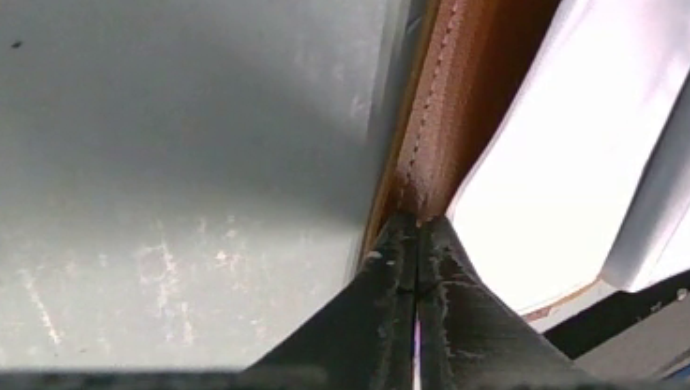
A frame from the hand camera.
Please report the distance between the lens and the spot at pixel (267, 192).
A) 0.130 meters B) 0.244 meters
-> A)
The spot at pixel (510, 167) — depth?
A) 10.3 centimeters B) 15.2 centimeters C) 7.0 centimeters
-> B)
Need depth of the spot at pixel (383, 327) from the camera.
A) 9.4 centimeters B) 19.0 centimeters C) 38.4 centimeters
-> A)
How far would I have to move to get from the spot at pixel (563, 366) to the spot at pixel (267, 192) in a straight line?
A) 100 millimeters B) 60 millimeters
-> B)
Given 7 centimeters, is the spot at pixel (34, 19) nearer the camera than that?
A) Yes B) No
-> B)
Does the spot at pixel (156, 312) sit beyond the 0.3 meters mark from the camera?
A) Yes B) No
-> B)
